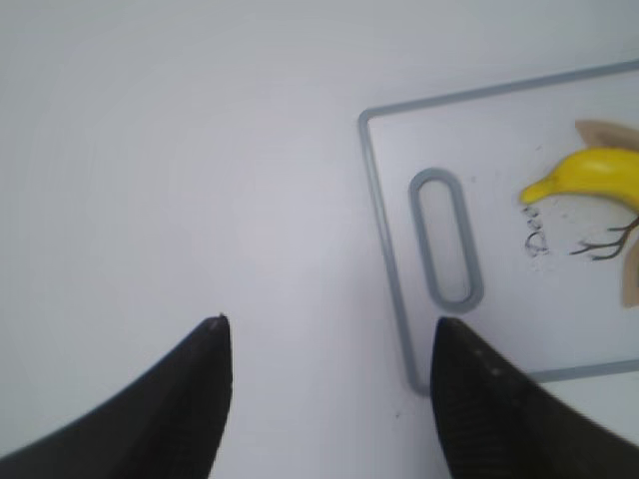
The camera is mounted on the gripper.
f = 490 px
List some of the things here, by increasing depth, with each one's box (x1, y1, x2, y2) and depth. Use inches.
yellow banana: [520, 148, 639, 213]; 13.0 in
white cutting board: [367, 71, 639, 383]; 13.9 in

